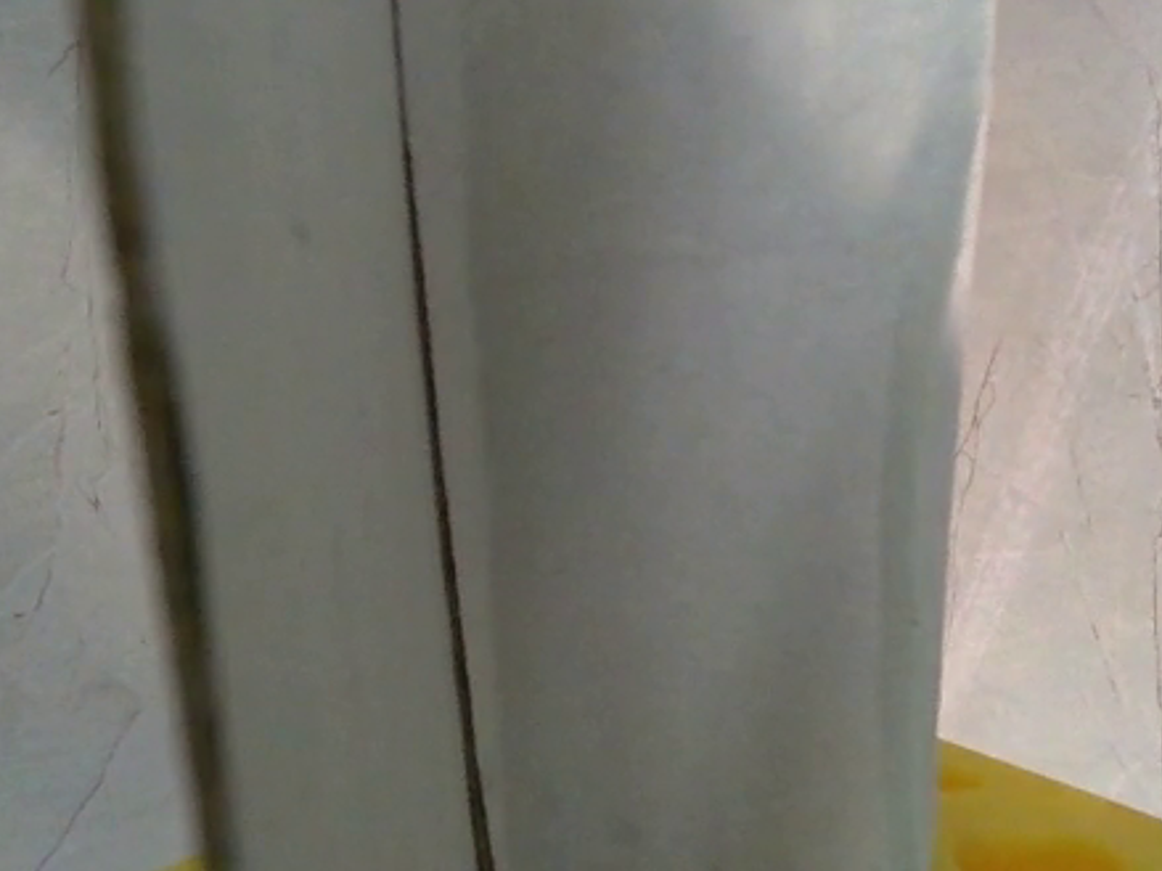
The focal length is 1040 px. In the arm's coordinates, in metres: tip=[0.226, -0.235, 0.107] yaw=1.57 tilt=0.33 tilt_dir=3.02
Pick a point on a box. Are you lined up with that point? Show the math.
Box: at (631, 390)
Where the gripper would land: (703, 786)
Gap right in the picture ≈ -0.005 m
Gap up in the picture ≈ 0.039 m
Picture right, in the arm's axes = (cos(yaw), sin(yaw)) = (cos(1.57), sin(1.57)) = (0.001, 1.000)
Picture up, in the arm's axes = (-sin(yaw), cos(yaw)) = (-1.000, 0.001)
Move = gap right * picture right + gap up * picture up = -0.005 * (0.001, 1.000) + 0.039 * (-1.000, 0.001) = (-0.039, -0.005) m
Target = tip + move = (0.226, -0.235) + (-0.039, -0.005) = (0.187, -0.240) m
Length of the move = sqrt((-0.039)^2 + (-0.005)^2) = 0.039 m
Lined up (within 0.02 m)? 0.039 >= 0.02, so no
